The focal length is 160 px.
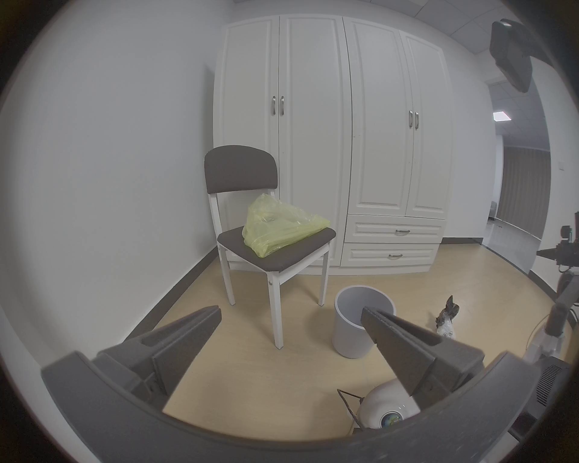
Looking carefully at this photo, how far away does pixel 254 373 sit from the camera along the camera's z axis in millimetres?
456

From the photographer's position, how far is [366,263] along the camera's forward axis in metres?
0.998

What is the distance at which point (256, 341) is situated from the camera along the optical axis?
0.596 meters

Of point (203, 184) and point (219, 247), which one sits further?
point (203, 184)

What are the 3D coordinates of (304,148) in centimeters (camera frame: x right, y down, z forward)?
(8.2, -45.0, 78.0)

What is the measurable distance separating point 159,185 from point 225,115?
1.758ft

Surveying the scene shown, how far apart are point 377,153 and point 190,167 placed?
116.1 centimetres

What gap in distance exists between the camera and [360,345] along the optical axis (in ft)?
1.473

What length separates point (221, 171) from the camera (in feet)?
1.921

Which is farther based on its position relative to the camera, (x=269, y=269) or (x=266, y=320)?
(x=266, y=320)

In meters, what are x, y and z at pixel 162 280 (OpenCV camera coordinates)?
(-0.702, 0.269, 0.698)

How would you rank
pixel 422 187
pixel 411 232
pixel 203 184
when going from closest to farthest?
pixel 422 187 → pixel 411 232 → pixel 203 184

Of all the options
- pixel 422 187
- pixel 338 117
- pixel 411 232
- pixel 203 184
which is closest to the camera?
pixel 338 117

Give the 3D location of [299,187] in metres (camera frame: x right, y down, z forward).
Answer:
(0.057, -0.248, 0.861)

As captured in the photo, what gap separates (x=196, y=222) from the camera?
3.333 feet

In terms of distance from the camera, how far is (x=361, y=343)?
0.441 metres

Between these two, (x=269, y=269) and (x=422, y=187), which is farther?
(x=422, y=187)

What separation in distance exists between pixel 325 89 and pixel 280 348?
1283 millimetres

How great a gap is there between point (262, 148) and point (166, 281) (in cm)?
93.7

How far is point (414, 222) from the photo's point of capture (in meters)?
0.858

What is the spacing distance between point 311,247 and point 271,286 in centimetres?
17.7

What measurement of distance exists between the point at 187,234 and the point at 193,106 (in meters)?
0.878

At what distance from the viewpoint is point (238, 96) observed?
68.9cm
